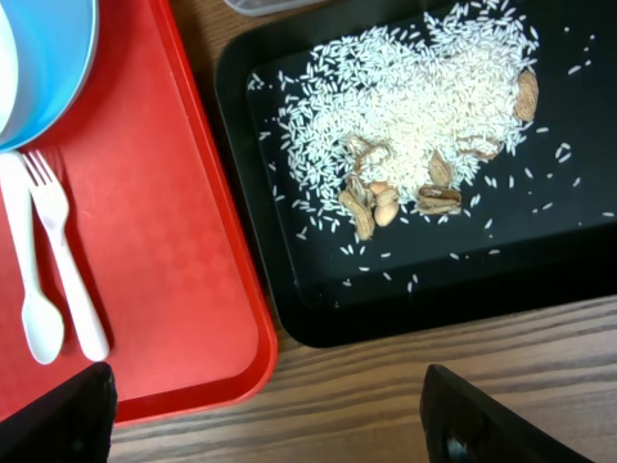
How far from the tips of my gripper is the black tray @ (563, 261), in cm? Roughly 24.6 cm
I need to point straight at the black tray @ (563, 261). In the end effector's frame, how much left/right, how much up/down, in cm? Right 18.3 cm / down 5.3 cm
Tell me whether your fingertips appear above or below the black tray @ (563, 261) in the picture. Below
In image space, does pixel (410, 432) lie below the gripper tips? Yes
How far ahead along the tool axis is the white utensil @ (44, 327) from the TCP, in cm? Roughly 18.1 cm
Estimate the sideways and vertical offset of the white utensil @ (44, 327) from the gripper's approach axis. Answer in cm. Left 16.9 cm / down 12.5 cm
